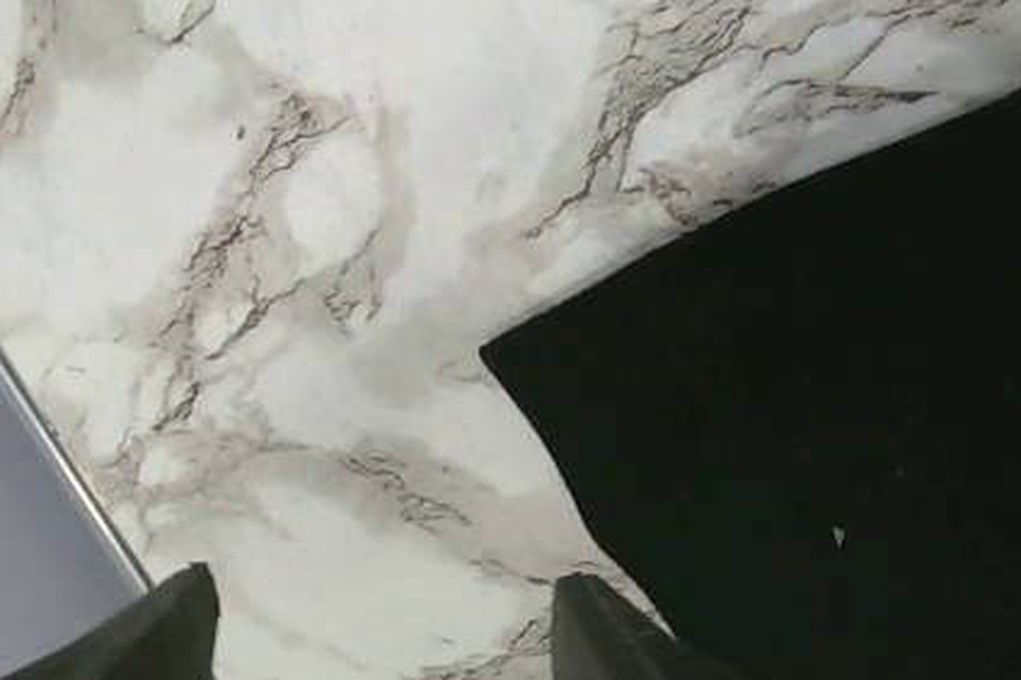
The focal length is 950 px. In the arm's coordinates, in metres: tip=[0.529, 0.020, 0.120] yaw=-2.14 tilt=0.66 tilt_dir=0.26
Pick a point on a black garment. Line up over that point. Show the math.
Black garment: at (872, 424)
Where the gripper would land: (603, 398)
Gap right in the picture ≈ 0.058 m
Gap up in the picture ≈ 0.005 m, ignoring height (the point only appears below the landing spot because of the viewpoint)
Picture right, in the arm's axes = (cos(yaw), sin(yaw)) = (cos(-2.14), sin(-2.14)) = (-0.539, -0.842)
Picture up, in the arm's axes = (-sin(yaw), cos(yaw)) = (0.842, -0.539)
Move = gap right * picture right + gap up * picture up = 0.058 * (-0.539, -0.842) + 0.005 * (0.842, -0.539) = (-0.027, -0.052) m
Target = tip + move = (0.529, 0.020) + (-0.027, -0.052) = (0.502, -0.032) m
Distance to move = sqrt((-0.027)^2 + (-0.052)^2) = 0.059 m
Lined up already (within 0.02 m)? 0.059 >= 0.02, so no
